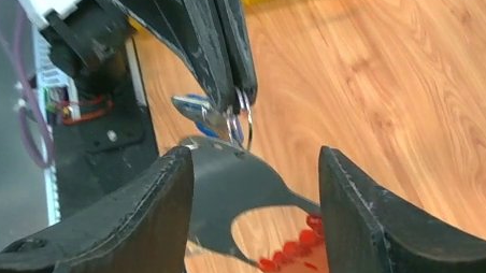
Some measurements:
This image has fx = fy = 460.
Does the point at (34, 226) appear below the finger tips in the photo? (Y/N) Y
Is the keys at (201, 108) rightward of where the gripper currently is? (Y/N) N
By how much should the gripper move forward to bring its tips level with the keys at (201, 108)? 2.5 cm
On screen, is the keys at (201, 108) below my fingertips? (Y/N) N
